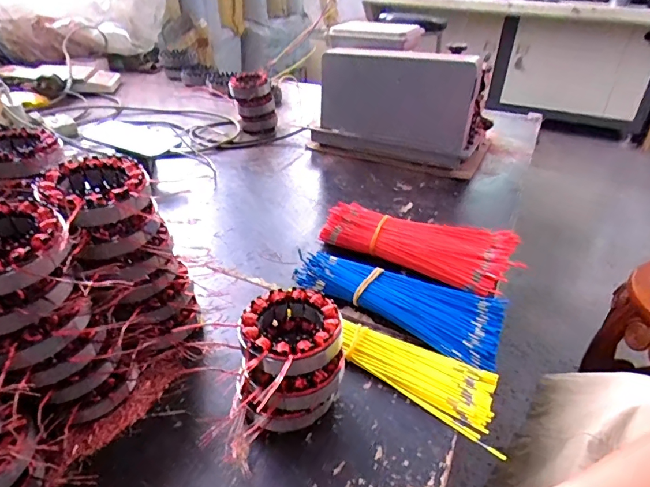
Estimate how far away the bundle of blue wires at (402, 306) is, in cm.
53.5
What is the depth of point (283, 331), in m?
0.371
